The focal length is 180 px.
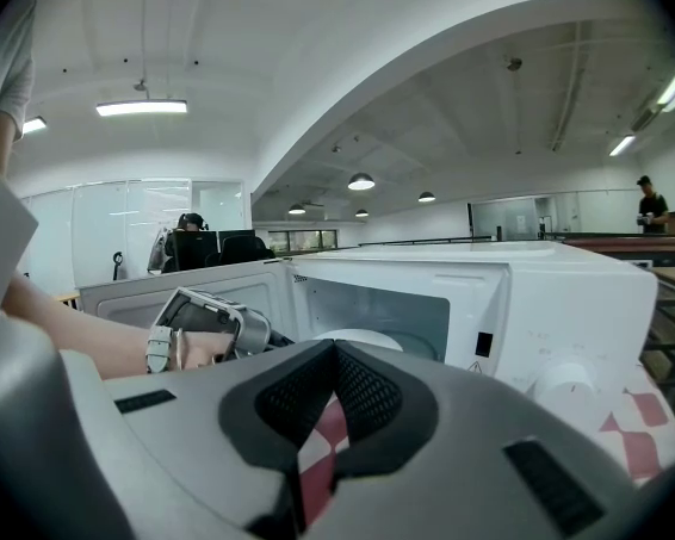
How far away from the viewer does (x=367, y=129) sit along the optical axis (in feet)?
9.918

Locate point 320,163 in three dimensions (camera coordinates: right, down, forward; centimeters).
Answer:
(-45.4, -277.7, 425.7)

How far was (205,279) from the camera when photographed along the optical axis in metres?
0.244

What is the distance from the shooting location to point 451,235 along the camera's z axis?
5.192m

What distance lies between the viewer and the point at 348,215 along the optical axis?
21.661 ft

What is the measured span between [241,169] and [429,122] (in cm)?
381.3

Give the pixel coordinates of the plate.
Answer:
(360, 340)

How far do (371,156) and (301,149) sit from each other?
3227 mm

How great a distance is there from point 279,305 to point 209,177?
131.09 inches

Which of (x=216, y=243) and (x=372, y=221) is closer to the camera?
(x=216, y=243)

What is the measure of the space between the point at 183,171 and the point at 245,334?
141.38 inches

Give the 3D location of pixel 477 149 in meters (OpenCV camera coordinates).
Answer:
(3.787, -3.165, 3.508)

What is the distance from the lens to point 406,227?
6144 millimetres

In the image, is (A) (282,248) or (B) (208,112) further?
(A) (282,248)

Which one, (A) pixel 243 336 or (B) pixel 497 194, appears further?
(B) pixel 497 194

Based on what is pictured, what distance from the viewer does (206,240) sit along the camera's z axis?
1.269 meters

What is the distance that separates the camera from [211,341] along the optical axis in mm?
126

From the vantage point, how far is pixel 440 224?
535.3 cm
